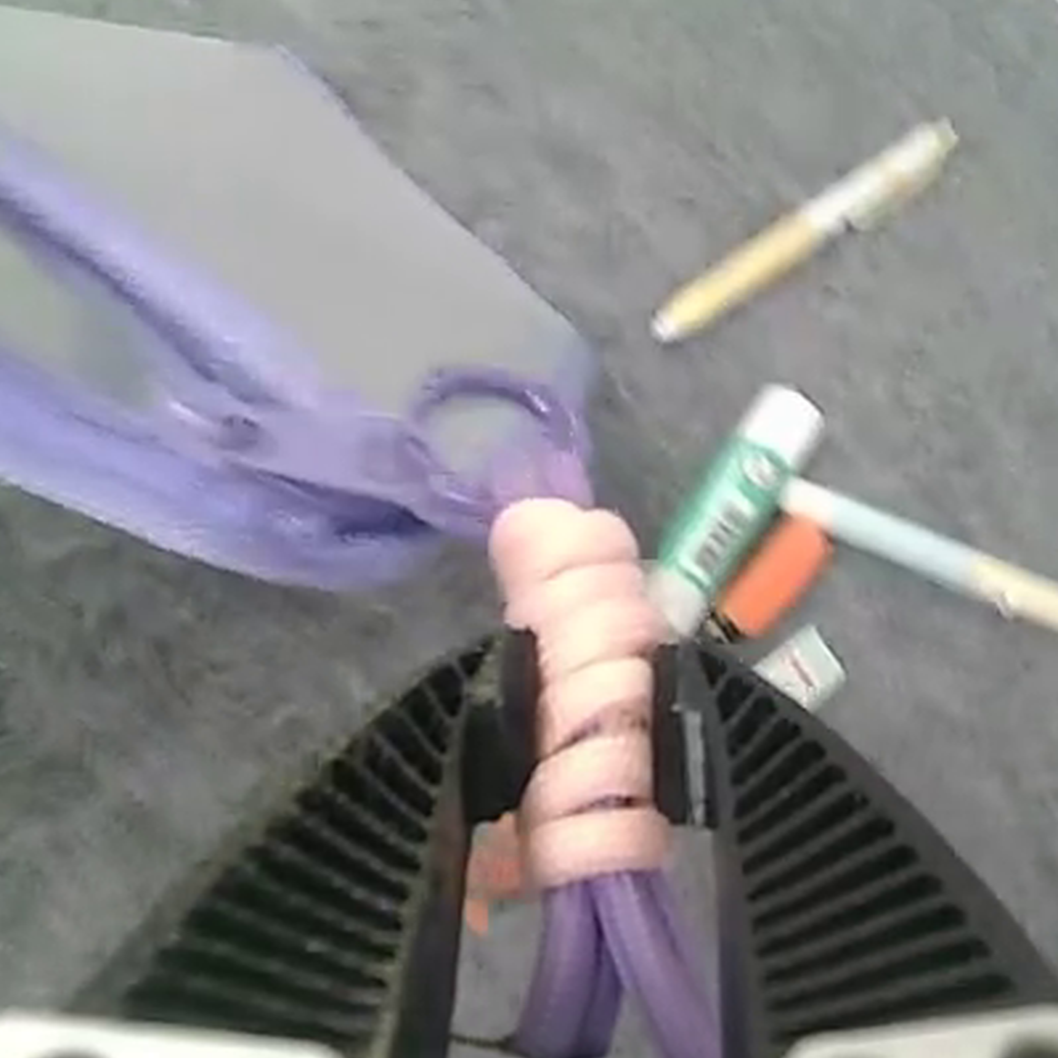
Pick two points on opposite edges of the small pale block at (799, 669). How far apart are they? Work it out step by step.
Physical size ≈ 1.9 cm
Endpoints: (781, 645), (823, 700)
Size in the image = √((823 − 781)² + (700 − 645)²) = 69 px
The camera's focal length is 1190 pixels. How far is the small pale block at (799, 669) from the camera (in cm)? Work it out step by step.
Distance from the camera = focal length × physical size / size in the image = 1190 × 1.9 / 69 = 32.8 cm
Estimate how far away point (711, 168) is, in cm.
38.5
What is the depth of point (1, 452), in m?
0.158
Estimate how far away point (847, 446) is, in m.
0.366
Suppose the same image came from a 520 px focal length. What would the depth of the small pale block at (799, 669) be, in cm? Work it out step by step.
Distance from the camera = focal length × physical size / size in the image = 520 × 1.9 / 69 = 14.3 cm
